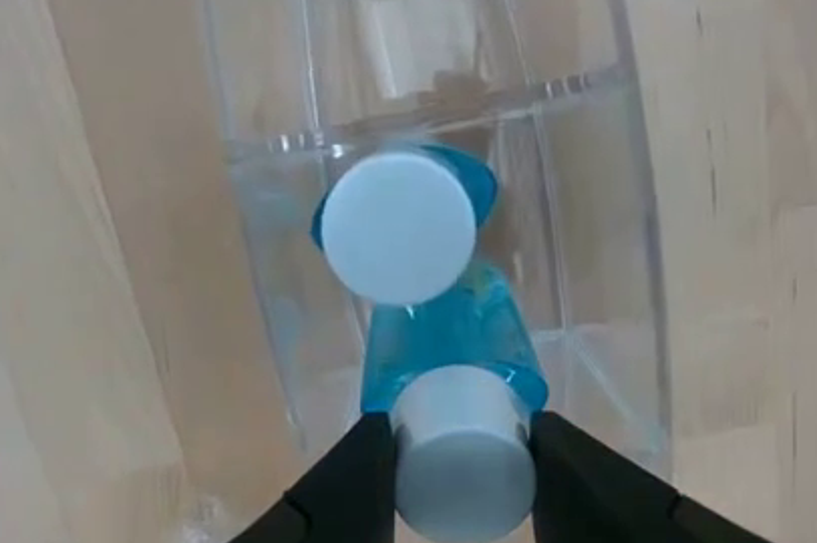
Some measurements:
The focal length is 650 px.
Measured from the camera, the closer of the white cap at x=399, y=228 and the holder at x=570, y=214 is the white cap.
